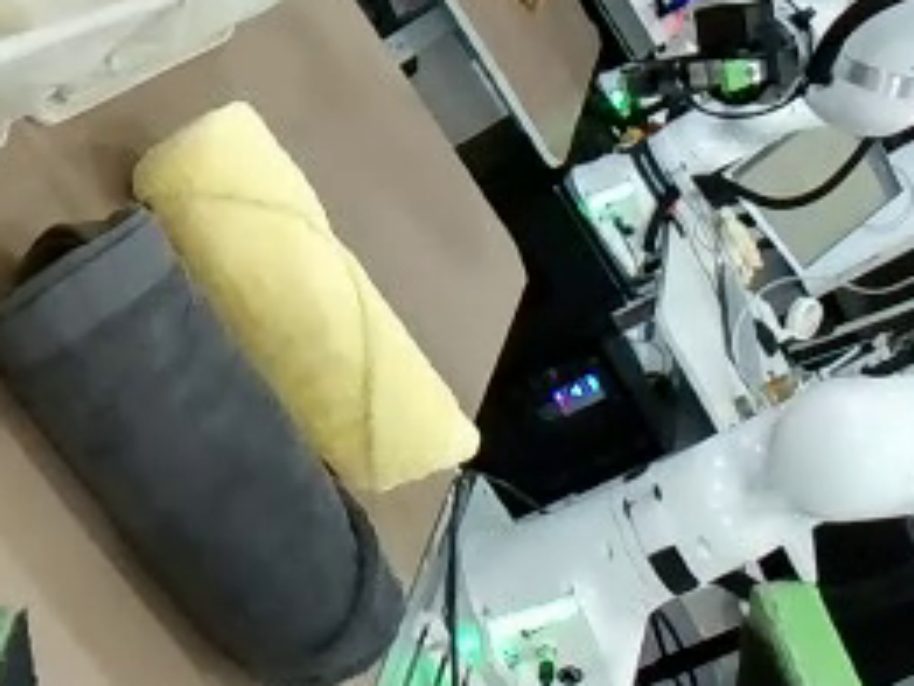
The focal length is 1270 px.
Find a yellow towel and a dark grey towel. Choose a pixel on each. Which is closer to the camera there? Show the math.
Yellow towel: at (292, 292), depth ≈ 62.4 cm
Dark grey towel: at (113, 351), depth ≈ 46.7 cm
Depths: 46.7 < 62.4
Closer to the camera: dark grey towel
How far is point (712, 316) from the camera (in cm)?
239.2
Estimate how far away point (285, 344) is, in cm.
62.7
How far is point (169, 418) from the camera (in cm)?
47.5
